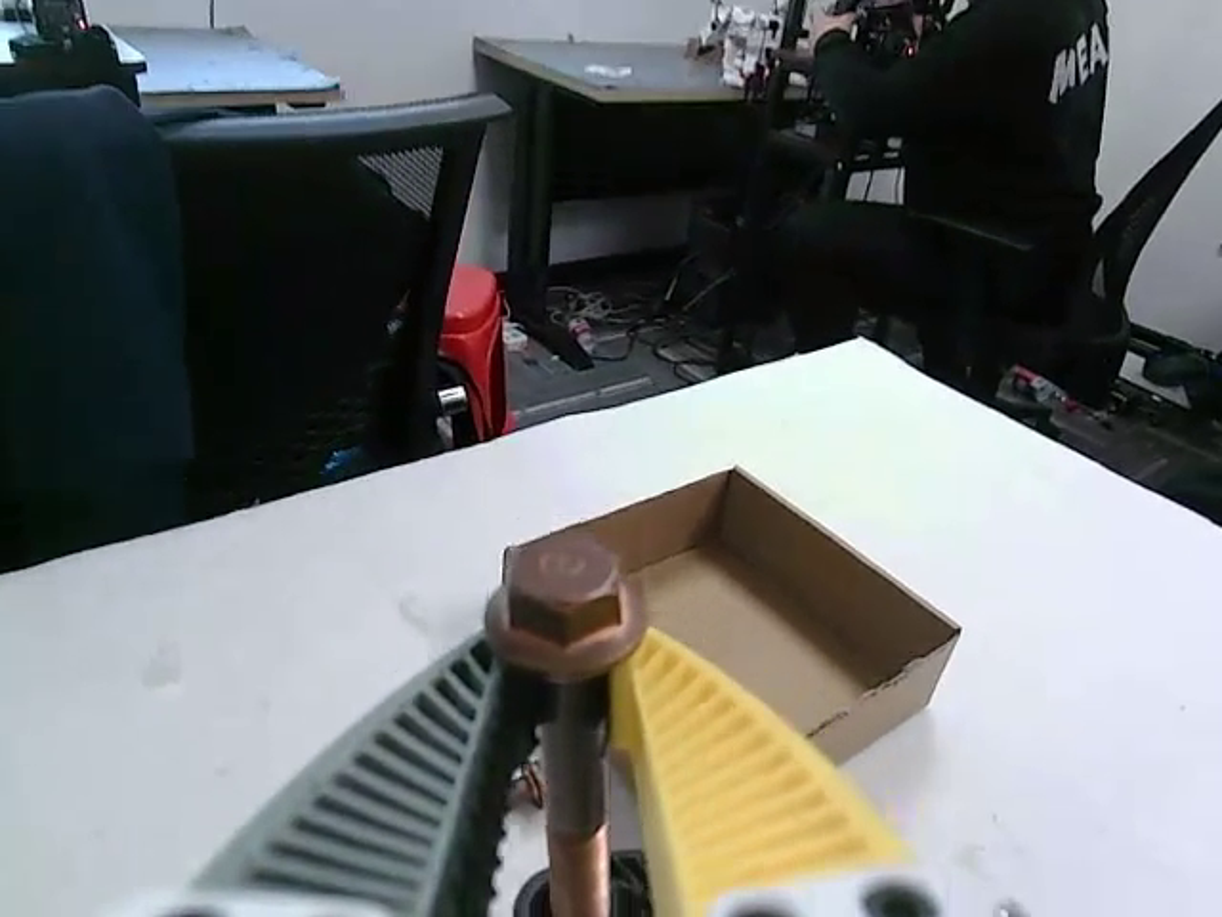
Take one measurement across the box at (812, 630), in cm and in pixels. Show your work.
Physical size ~ 16.5 cm
Edges: (642, 503), (918, 710)
Apparent size = sqrt((918 - 642)**2 + (710 - 503)**2) = 345 px
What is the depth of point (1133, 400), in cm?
257.7
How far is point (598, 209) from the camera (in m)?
2.903
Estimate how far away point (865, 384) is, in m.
0.702
